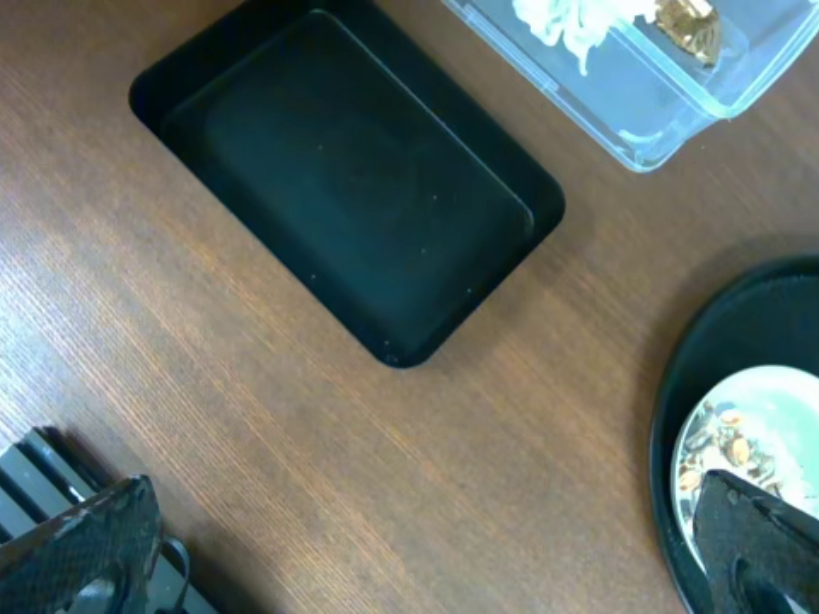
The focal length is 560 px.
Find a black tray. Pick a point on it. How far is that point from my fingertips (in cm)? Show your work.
Where the fingertips would meet: pixel (428, 503), depth ≈ 9.5 cm
Black tray: pixel (391, 195), depth ≈ 42.7 cm
Ahead = object depth − fingertip depth = 42.7 − 9.5 = 33.2 cm
Right of the fingertips ≈ -3.1 cm
Down from the fingertips ≈ -12.0 cm
Total distance = √(ahead² + right² + down²) = √(33.2² + (-3.1)² + (-12.0)²) = 35.4 cm
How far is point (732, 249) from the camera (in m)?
0.479
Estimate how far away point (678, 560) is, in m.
0.400
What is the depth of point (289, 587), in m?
0.363
